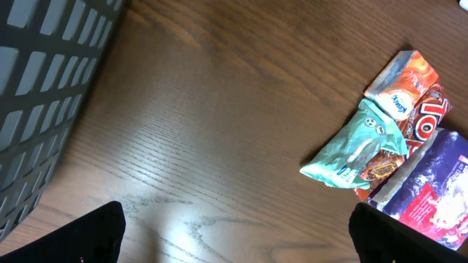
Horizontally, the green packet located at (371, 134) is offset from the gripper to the right.
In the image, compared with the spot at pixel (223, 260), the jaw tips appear higher.
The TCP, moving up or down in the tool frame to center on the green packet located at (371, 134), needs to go 0.055 m down.
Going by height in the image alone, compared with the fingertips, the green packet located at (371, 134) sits higher.
